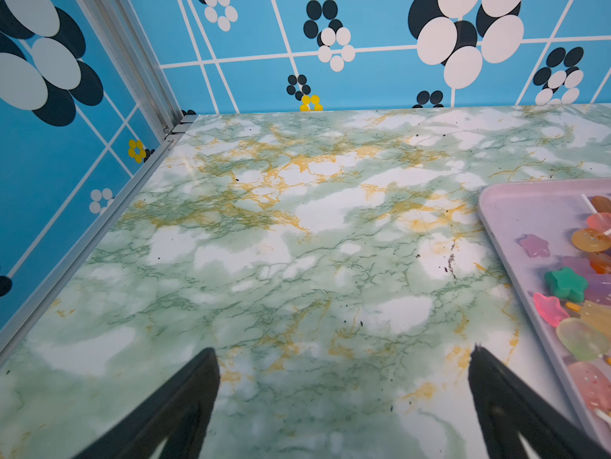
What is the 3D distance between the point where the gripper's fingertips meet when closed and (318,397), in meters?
0.080

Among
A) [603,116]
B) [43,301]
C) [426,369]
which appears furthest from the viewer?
[603,116]

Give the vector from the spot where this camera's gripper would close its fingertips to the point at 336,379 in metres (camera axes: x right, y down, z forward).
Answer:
(0.008, 0.042, 0.067)

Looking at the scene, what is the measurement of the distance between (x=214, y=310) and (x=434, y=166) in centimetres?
25.9

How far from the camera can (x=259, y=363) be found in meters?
0.177

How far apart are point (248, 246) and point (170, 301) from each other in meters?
0.069

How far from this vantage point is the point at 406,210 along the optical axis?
241 mm

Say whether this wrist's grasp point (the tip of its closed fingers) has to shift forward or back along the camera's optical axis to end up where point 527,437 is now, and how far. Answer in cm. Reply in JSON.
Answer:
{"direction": "back", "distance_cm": 4.2}

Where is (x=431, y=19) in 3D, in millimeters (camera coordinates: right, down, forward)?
(171, -268, 317)

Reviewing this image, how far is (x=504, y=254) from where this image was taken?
0.186 m

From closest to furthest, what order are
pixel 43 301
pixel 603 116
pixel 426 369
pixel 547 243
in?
pixel 426 369 < pixel 547 243 < pixel 43 301 < pixel 603 116

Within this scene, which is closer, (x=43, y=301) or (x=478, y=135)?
(x=43, y=301)

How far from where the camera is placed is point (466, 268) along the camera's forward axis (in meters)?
0.195

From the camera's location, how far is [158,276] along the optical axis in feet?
0.766

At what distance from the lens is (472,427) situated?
0.137 m

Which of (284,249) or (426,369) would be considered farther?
(284,249)

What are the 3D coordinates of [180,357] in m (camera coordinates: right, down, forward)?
(-0.081, 0.079, 0.189)

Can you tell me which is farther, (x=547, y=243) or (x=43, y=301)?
(x=43, y=301)

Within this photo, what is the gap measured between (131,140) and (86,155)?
0.066 m

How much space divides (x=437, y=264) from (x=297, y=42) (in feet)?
1.112

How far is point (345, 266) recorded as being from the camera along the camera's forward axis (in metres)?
0.212

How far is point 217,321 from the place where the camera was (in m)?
0.200

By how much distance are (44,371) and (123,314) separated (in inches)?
1.88

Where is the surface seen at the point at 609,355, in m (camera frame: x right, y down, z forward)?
(0.189, 0.074, 0.140)

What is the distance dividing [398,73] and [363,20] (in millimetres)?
86

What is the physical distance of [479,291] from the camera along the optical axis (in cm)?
18.2

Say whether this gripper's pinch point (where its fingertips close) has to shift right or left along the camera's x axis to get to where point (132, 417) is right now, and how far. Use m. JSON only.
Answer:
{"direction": "left", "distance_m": 0.058}
